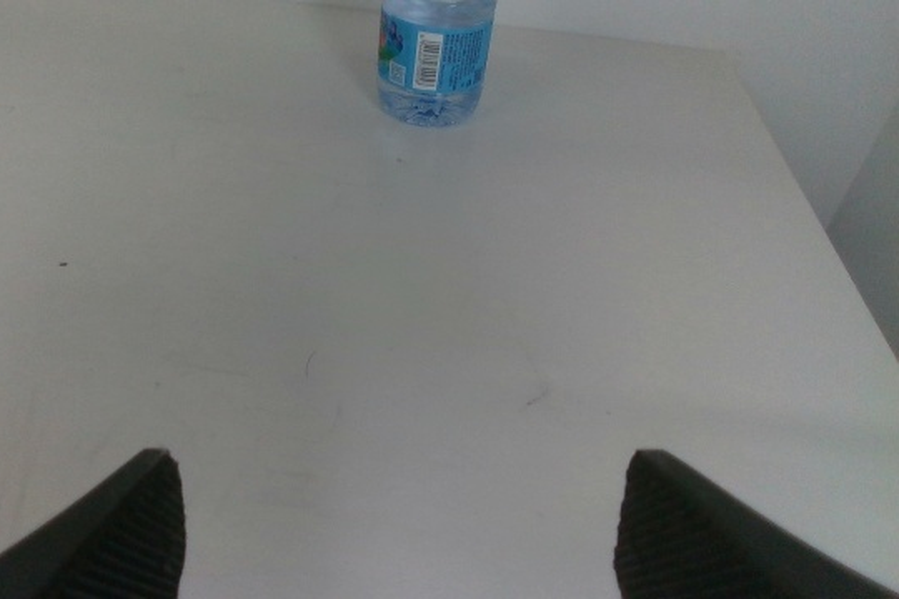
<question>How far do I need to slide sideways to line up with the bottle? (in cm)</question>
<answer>right by 3.1</answer>
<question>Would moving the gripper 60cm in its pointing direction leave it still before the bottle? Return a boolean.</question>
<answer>false</answer>
